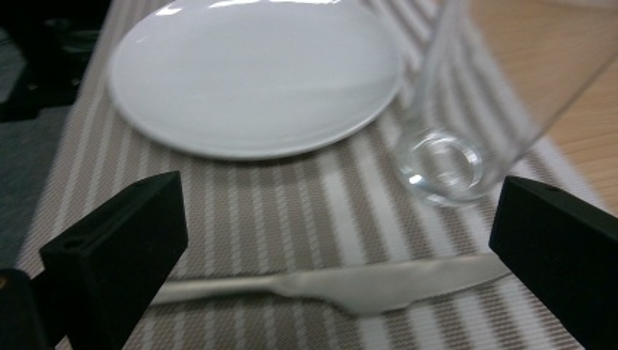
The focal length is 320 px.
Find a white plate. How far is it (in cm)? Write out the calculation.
Position in the image: (249, 79)
Opposite edges: (108, 79), (400, 79)
Size in pixels = 400 - 108 = 292 px
Real size: about 19.5 cm
Distance = focal length * real size / size in pixels = 320 * 19.5 / 292 = 21.4 cm
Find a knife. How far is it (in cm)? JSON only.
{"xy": [369, 289], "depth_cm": 14.5}
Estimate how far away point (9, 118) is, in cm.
112.8
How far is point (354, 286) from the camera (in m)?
0.146
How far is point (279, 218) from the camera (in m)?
0.171
